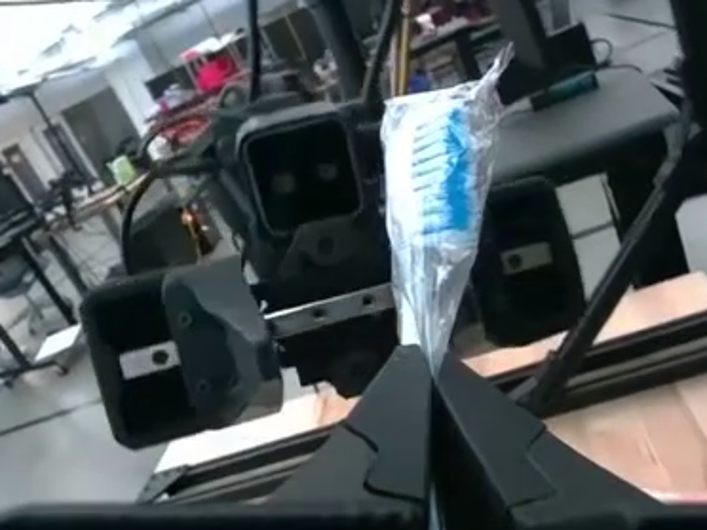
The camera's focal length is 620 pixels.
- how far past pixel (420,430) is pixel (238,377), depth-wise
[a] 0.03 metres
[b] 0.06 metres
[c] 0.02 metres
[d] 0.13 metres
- [d] 0.13 metres
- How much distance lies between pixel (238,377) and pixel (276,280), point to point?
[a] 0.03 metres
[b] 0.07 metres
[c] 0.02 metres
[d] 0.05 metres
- [d] 0.05 metres
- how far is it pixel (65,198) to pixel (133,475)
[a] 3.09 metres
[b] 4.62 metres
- [a] 3.09 metres
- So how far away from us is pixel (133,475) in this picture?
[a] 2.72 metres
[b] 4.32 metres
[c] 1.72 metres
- [a] 2.72 metres
